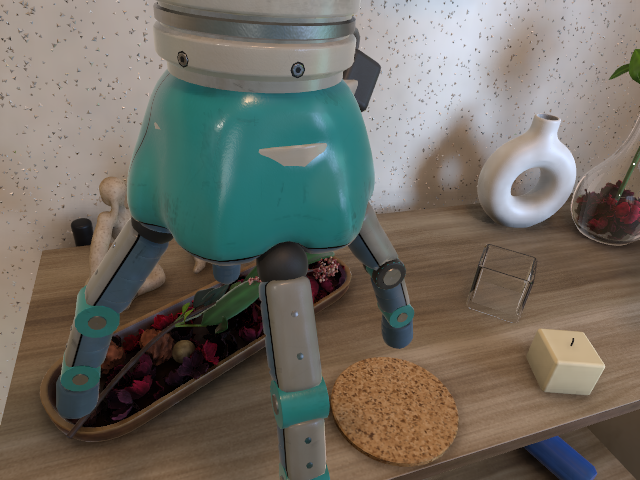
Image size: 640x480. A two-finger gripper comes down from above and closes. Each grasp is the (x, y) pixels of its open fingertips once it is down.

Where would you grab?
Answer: [[519, 347], [606, 384]]

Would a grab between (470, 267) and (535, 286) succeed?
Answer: Yes

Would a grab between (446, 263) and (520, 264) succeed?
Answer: No

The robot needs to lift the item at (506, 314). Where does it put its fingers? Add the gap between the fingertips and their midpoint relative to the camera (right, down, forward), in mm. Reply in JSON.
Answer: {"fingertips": [[464, 274], [537, 298]], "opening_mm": 74, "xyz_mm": [187, 48, 486]}

